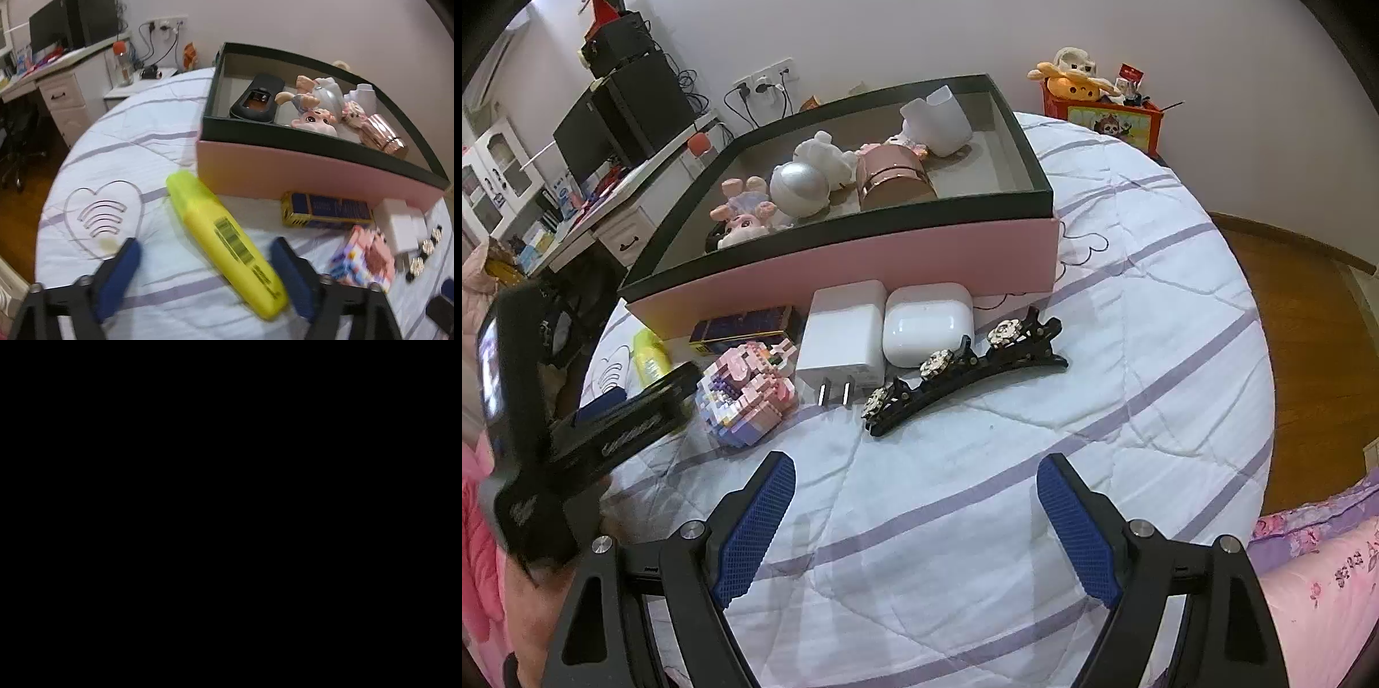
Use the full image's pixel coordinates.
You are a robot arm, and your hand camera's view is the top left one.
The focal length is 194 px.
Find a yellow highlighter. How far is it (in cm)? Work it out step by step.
Location: (224, 243)
Edges: (207, 258), (243, 230)
Size in the image = √((243 − 207)² + (258 − 230)²) = 46 px
Physical size ≈ 2.5 cm
Distance from the camera = focal length × physical size ÷ size in the image = 194 × 2.5 ÷ 46 = 10.5 cm
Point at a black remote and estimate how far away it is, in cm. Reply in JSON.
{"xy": [256, 98], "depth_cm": 20.1}
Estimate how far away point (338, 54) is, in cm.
71.4
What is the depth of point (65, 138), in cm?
90.9
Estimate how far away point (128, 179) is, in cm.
13.9
